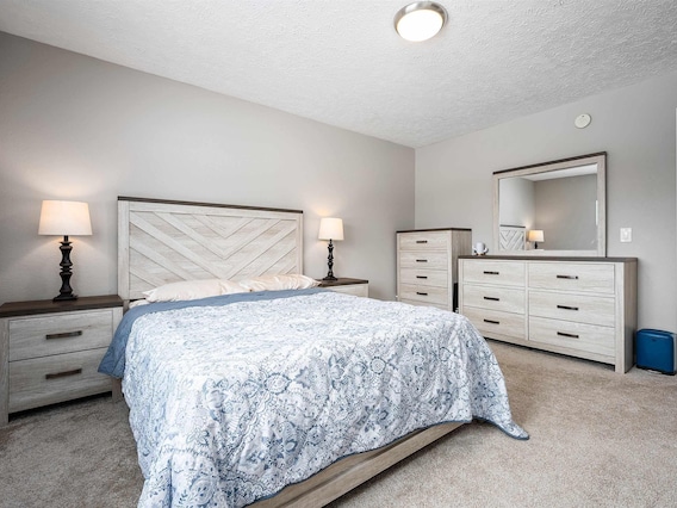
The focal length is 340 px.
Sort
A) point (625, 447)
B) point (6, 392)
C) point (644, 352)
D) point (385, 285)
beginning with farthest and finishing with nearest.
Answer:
point (385, 285)
point (644, 352)
point (6, 392)
point (625, 447)

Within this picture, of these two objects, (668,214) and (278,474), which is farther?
(668,214)

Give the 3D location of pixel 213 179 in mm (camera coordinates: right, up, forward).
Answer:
(-1164, 701, 3246)

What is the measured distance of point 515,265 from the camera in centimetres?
333

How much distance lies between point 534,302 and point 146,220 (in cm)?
356

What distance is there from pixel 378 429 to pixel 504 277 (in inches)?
102

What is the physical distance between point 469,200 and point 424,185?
0.77m

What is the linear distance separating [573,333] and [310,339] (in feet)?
8.76

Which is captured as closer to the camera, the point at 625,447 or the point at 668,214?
the point at 625,447

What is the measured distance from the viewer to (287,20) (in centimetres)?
219

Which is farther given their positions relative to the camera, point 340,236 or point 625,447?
point 340,236

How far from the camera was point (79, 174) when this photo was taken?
2.68m

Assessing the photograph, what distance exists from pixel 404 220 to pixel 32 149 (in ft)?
12.9

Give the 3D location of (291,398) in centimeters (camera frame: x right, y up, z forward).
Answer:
(-16, -51, 121)

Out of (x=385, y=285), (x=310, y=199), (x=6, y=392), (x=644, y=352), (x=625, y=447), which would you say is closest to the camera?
(x=625, y=447)

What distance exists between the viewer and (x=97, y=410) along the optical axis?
7.43 ft

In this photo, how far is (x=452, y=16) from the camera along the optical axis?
2087 millimetres

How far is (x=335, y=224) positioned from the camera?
3.76m

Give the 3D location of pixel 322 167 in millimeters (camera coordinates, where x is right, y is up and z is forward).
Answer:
(-180, 1016, 3991)

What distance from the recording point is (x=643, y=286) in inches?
114

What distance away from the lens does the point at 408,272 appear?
4492 mm

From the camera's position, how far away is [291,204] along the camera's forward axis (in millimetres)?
3754

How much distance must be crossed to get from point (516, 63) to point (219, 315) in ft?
9.43
